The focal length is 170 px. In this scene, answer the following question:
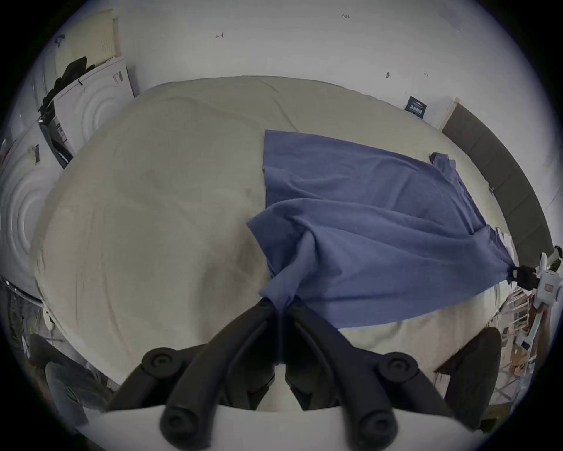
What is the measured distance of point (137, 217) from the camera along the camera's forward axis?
6.75 inches

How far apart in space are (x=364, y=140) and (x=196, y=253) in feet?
1.284

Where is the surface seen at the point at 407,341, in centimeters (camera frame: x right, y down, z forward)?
(14.9, 13.7, 12.8)

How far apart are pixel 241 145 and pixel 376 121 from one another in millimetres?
457

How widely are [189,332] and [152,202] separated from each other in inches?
6.83

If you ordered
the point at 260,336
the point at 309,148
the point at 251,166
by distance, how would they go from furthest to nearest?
the point at 309,148, the point at 251,166, the point at 260,336

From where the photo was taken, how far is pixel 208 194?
7.79 inches

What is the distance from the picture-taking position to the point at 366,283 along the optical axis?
154 millimetres

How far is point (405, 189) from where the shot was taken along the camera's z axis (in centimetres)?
23.2

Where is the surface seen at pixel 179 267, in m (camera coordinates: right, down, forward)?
(-0.108, 0.043, 0.151)

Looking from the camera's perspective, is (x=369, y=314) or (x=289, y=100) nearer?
(x=369, y=314)

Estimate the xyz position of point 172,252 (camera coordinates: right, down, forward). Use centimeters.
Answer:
(-12.0, 2.9, 15.7)

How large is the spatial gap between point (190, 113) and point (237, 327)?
1.528 ft

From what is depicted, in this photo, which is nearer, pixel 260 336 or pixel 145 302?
pixel 260 336

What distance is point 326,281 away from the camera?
14.9 centimetres

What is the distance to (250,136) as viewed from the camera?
26.9 centimetres

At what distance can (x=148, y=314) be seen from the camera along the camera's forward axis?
0.121 metres

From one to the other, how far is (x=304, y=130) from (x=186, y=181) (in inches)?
9.53

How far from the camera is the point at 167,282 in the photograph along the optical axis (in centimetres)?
14.1

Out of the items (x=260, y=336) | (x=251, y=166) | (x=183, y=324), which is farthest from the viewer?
(x=251, y=166)

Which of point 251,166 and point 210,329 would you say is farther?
point 251,166

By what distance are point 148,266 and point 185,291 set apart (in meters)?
0.058

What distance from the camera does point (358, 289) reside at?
0.497 feet
